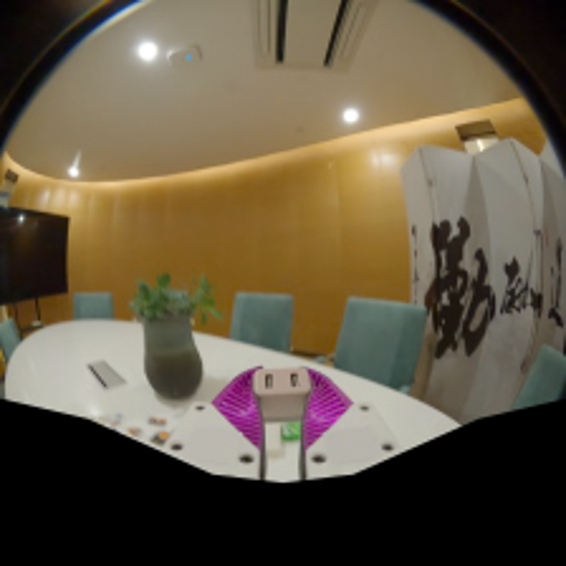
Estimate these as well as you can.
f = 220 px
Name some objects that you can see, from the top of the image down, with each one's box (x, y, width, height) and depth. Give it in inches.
- round ceiling light: [344, 109, 15, 15]; 67.4 in
- green plant: [129, 273, 93, 50]; 21.2 in
- teal chair: [230, 293, 63, 58]; 60.0 in
- teal chair: [334, 298, 93, 96]; 39.7 in
- gray vase: [144, 316, 58, 83]; 21.1 in
- green small packet: [280, 422, 21, 18]; 17.1 in

